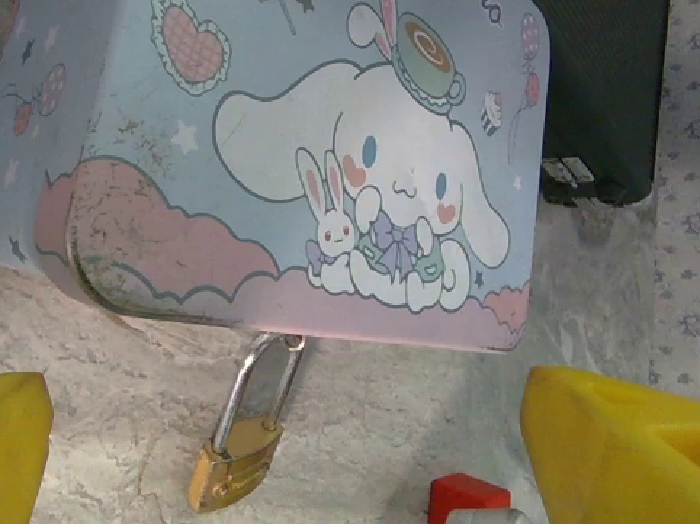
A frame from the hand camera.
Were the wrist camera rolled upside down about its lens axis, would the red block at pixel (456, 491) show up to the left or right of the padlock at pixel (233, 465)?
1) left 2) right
1) left
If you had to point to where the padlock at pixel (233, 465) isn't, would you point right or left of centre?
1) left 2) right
2) right
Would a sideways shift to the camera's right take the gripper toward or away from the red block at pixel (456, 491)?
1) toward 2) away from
1) toward
